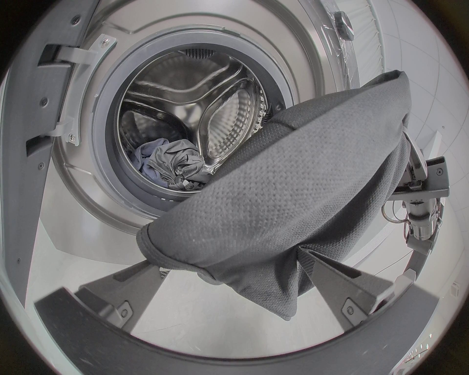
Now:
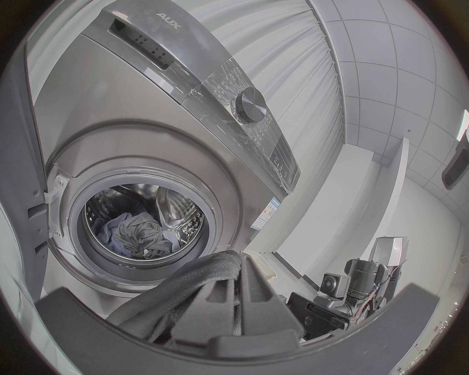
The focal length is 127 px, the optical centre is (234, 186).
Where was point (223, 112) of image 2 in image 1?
[324, 19]
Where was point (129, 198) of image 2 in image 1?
[165, 126]
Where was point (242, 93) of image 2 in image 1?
out of view
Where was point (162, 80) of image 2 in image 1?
out of view
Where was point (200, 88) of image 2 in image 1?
out of view
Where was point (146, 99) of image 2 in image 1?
out of view
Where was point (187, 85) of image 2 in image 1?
out of view
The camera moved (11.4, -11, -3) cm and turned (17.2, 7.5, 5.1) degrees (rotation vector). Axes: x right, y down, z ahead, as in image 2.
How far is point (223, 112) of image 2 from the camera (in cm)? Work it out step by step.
Same point in image 1: (324, 19)
Lens distortion: too large to triangulate
Depth ≈ 17.9 cm
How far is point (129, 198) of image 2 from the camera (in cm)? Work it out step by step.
Same point in image 1: (165, 126)
Lens distortion: too large to triangulate
Depth ≈ 40.2 cm
